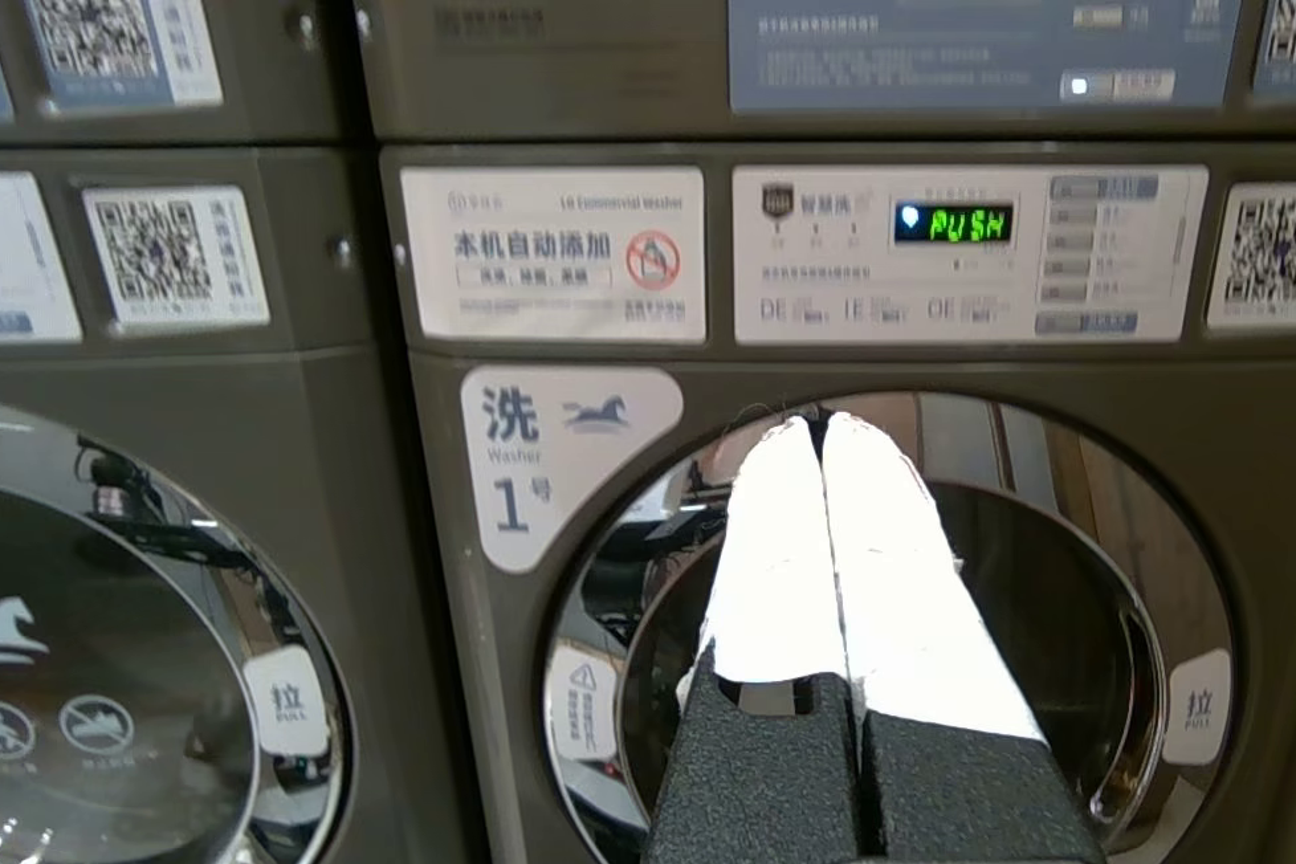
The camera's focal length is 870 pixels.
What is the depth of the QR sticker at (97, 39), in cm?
48.2
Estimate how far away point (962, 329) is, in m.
0.538
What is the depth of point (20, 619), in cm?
65.7
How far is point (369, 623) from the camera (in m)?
0.673
